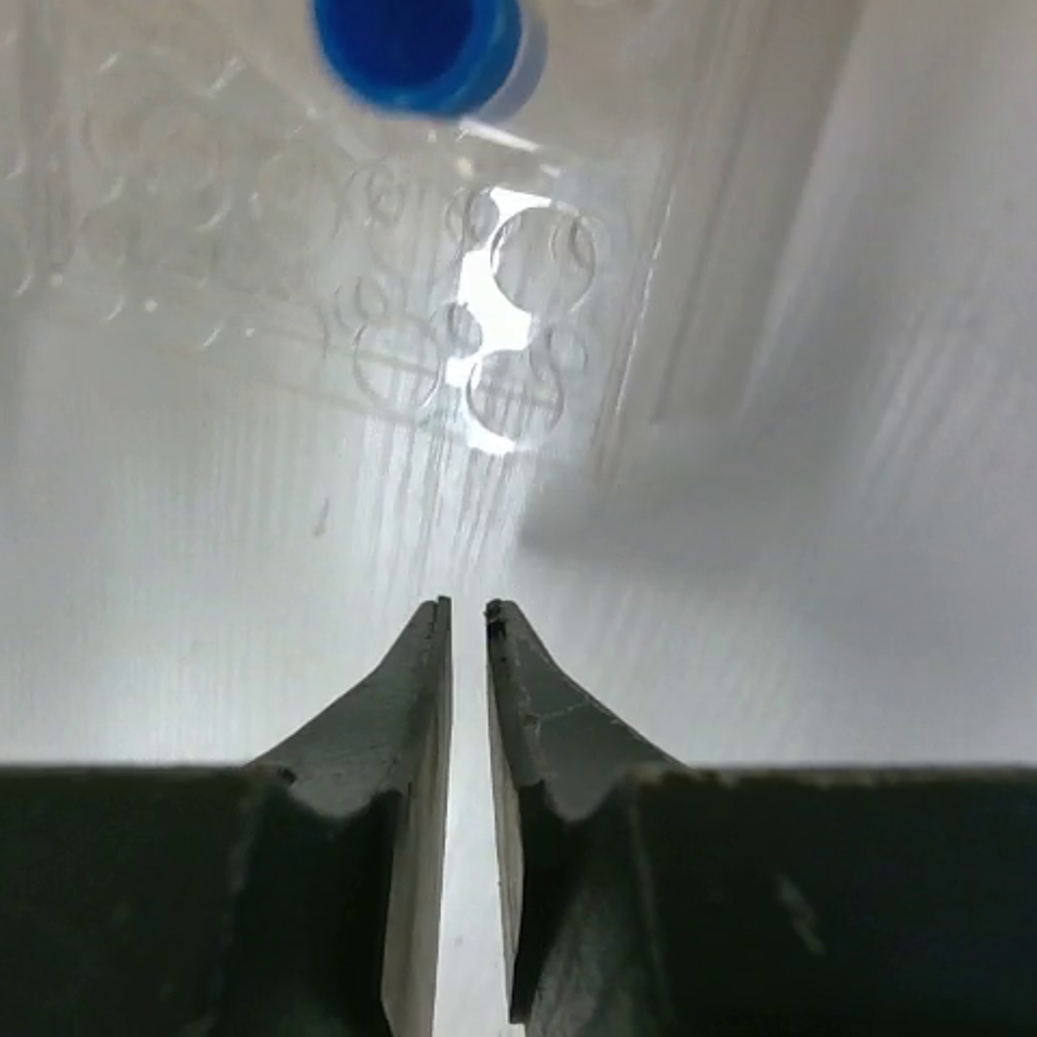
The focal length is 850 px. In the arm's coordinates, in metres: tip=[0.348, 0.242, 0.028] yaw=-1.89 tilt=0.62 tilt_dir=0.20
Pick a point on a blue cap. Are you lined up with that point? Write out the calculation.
Blue cap: pixel (433, 59)
Spot straight below the gripper: (506, 569)
Error right in the image ≈ 0.023 m, after correcting for the viewing angle (in raw pixels, the point is left of the landing spot)
Error up in the image ≈ 0.078 m
Image right, in the arm's axes = (cos(yaw), sin(yaw)) = (cos(-1.89), sin(-1.89)) = (-0.314, -0.949)
Image up, in the arm's axes = (-sin(yaw), cos(yaw)) = (0.949, -0.314)
Move = error right × image right + error up × image up = 0.023 × (-0.314, -0.949) + 0.078 × (0.949, -0.314) = (0.067, -0.046) m
New position = tip + move = (0.348, 0.242) + (0.067, -0.046) = (0.415, 0.196) m
Distance to move = √(0.067² + (-0.046)²) = 0.081 m
Lined up (within 0.02 m)? 0.081 ≥ 0.02, so no
